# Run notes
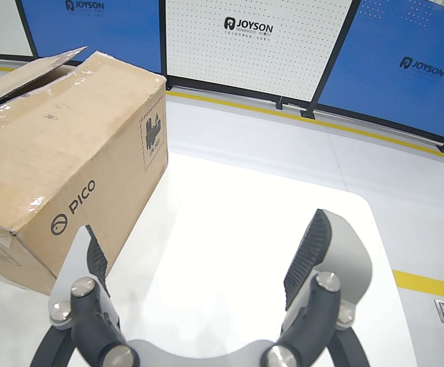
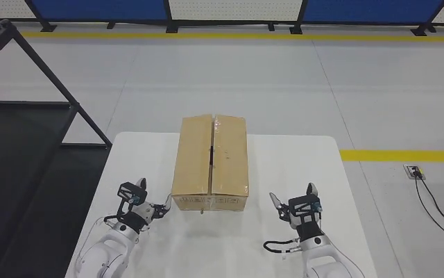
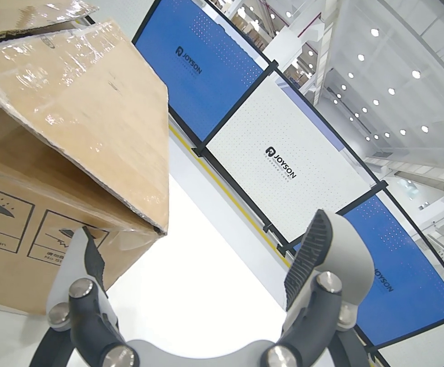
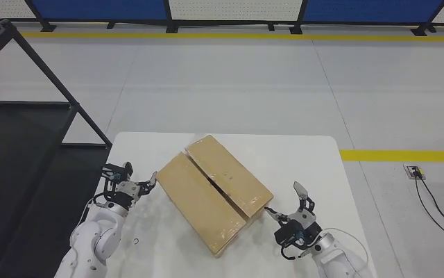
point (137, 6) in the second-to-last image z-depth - 2.51 m.
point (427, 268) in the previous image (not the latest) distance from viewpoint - 2.04 m.
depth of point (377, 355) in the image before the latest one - 2.27 m.
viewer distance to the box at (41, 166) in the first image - 0.18 m.
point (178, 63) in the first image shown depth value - 2.28 m.
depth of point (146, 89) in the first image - 0.31 m.
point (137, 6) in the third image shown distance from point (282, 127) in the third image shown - 2.13 m.
